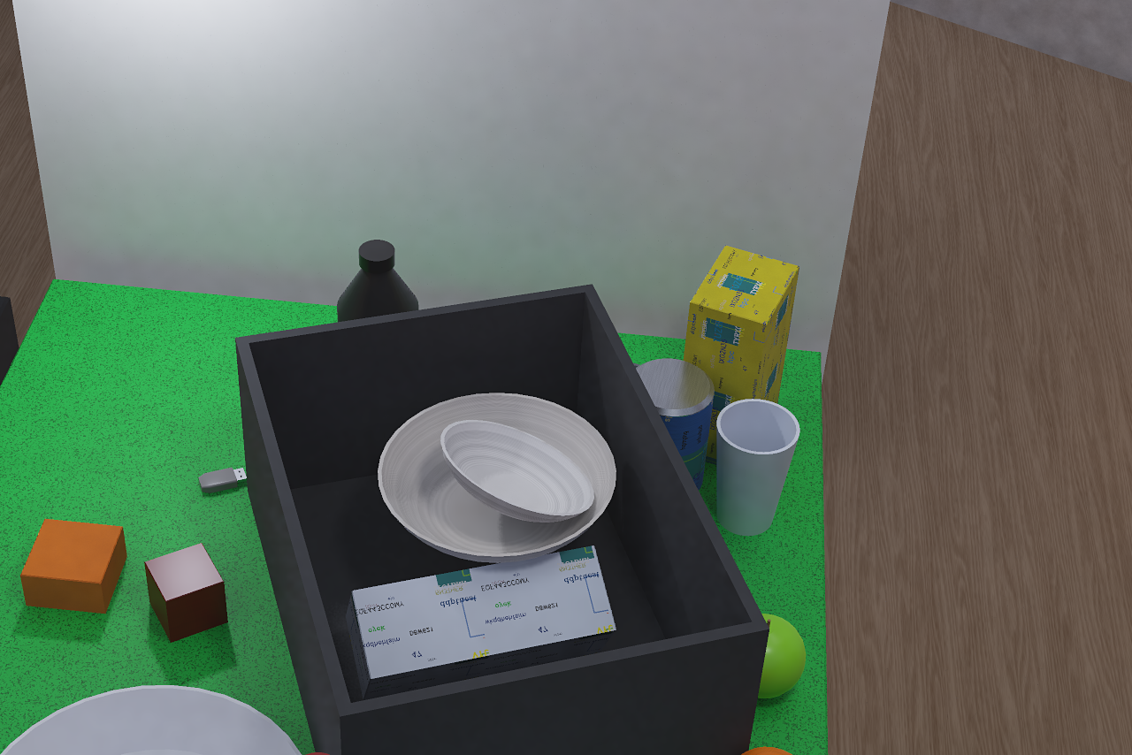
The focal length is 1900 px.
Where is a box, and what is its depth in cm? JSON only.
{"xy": [73, 566], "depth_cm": 150.4}
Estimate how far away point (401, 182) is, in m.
1.772
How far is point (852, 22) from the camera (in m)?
1.623
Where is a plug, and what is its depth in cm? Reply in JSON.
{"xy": [221, 479], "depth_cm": 162.6}
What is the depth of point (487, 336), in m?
1.586
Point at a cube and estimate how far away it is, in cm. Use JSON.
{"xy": [186, 592], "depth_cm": 147.3}
